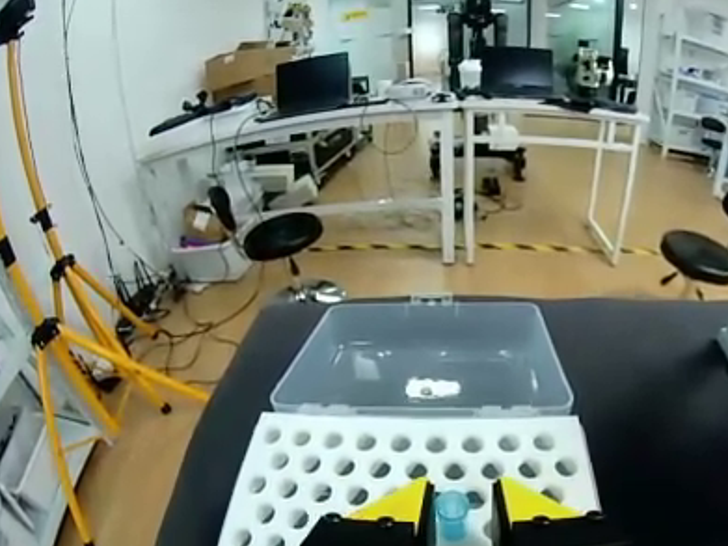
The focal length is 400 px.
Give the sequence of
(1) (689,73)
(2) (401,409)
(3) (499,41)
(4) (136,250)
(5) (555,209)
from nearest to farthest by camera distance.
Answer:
(2) (401,409) → (4) (136,250) → (5) (555,209) → (3) (499,41) → (1) (689,73)

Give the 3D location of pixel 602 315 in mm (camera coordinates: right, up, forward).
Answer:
(180, -29, 261)

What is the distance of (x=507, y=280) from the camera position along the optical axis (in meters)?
1.640

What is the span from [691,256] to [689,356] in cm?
112.7

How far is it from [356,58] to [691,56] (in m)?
4.246

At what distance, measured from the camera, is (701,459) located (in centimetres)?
14.3

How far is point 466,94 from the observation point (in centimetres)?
151.9

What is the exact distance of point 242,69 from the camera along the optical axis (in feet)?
8.086

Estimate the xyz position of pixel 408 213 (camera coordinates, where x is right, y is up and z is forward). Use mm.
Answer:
(261, 362, 2375)

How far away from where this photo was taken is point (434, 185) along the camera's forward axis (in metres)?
2.784

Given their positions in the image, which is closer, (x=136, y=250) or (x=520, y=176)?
(x=136, y=250)

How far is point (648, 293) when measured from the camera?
1405 millimetres

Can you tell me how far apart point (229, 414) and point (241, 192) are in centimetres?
233.5

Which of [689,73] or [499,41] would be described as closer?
[499,41]

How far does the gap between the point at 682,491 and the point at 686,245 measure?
4.270 feet

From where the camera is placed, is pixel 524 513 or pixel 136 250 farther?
pixel 136 250

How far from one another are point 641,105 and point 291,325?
4.988 metres

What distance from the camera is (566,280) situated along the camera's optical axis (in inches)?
61.79

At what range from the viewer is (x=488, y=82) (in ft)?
5.598

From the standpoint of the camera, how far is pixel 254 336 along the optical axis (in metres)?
0.311

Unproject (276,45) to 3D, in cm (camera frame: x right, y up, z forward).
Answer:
(-102.0, 231.7, 351.8)

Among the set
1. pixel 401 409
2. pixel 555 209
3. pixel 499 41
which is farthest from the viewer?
pixel 499 41

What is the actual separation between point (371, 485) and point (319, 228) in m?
1.411
